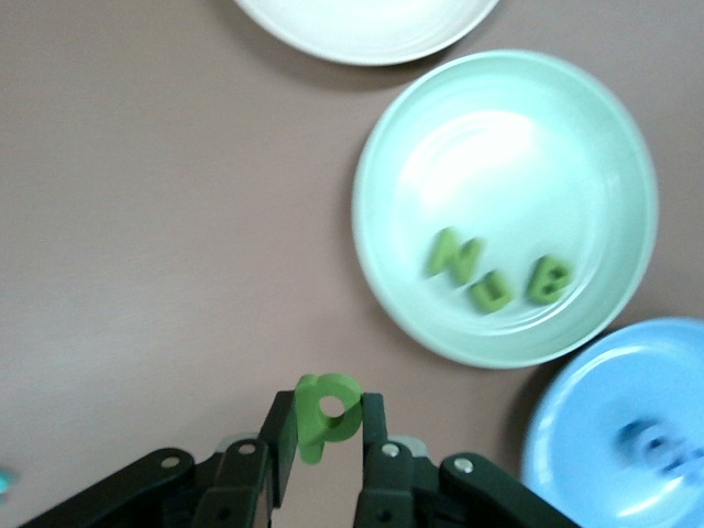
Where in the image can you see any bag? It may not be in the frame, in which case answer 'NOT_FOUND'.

NOT_FOUND

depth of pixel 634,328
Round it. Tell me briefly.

The distance between the lens and pixel 634,328 is 28 centimeters.

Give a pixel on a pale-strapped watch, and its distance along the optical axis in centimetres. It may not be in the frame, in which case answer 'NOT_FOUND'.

NOT_FOUND

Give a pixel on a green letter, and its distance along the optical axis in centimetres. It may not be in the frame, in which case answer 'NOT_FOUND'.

311,429, 15 centimeters

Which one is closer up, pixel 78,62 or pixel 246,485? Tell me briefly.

Between pixel 78,62 and pixel 246,485, the one more in the foreground is pixel 246,485.

